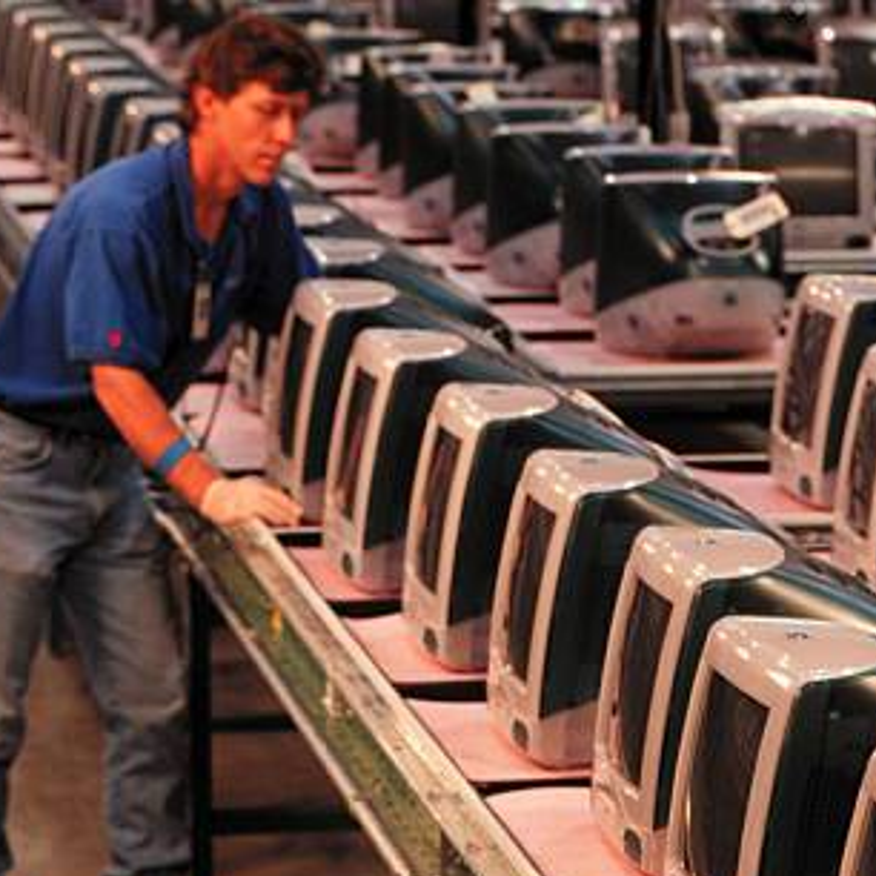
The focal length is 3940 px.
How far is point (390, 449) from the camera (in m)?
5.410
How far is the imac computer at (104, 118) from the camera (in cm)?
939.8
